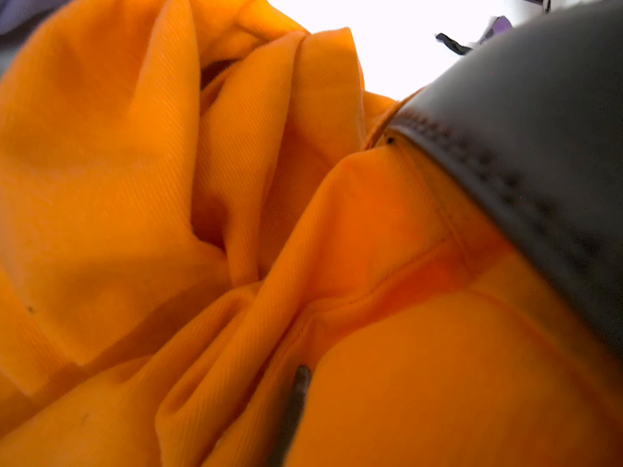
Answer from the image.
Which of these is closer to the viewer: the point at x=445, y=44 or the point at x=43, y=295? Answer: point at x=43, y=295
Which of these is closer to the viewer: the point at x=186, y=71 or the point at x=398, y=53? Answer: point at x=186, y=71
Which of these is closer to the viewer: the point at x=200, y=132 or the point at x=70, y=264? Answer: point at x=70, y=264
